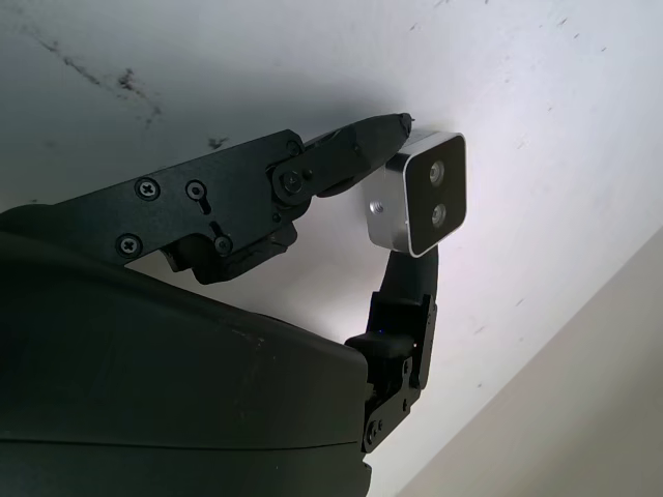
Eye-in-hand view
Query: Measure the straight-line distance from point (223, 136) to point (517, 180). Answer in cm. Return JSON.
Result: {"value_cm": 19.0}
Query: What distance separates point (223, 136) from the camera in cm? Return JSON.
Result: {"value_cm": 13.8}
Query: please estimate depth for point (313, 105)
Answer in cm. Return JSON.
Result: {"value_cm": 15.1}
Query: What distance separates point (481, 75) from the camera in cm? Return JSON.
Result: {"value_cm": 18.8}
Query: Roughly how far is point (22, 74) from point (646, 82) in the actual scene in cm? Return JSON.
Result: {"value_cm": 35.4}
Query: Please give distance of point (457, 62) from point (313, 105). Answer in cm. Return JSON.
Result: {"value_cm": 7.2}
